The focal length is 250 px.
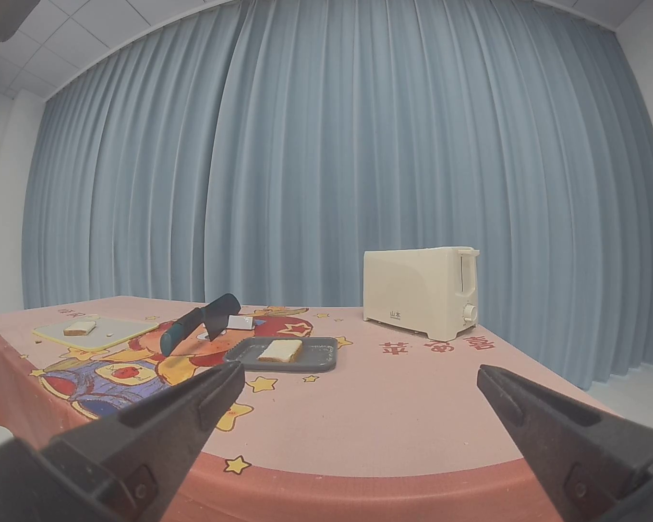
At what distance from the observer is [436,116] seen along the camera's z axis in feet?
3.53

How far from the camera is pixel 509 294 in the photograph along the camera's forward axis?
41.33 inches

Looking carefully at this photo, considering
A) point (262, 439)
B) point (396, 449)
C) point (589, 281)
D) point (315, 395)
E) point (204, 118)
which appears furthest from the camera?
point (204, 118)

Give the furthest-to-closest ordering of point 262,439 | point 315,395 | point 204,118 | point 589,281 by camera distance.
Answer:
1. point 204,118
2. point 589,281
3. point 315,395
4. point 262,439

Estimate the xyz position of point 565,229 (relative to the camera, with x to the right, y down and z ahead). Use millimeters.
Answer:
(1247, -150, 963)

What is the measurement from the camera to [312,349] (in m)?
0.38

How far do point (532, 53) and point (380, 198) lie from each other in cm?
141.3

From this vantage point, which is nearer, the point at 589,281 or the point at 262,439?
the point at 262,439

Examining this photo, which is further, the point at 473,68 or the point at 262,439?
the point at 473,68

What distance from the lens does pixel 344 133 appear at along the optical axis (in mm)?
1187

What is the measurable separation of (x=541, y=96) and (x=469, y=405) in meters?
1.70

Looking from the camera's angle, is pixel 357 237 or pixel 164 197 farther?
pixel 164 197

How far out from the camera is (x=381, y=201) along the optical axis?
1.16 meters

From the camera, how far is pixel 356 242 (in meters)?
1.17

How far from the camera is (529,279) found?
102.2cm

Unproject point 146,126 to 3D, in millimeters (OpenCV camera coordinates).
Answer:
(-1272, -888, 1417)

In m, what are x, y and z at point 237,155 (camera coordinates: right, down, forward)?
(-0.512, -0.581, 1.324)

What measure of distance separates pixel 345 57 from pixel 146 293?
6.124 feet

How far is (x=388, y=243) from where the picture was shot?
3.774 ft

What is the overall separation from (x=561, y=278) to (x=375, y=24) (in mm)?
1841

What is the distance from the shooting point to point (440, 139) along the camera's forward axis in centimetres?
108.2

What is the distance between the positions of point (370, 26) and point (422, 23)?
1.068 feet

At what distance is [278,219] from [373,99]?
2.627 ft
